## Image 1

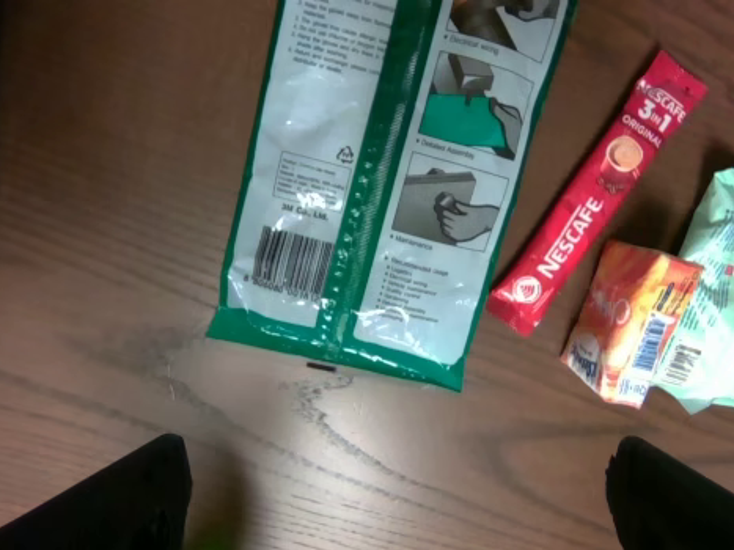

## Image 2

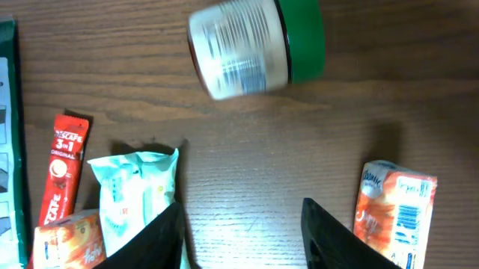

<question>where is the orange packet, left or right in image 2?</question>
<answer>Right.</answer>
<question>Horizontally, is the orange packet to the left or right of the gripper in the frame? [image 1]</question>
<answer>Right.</answer>
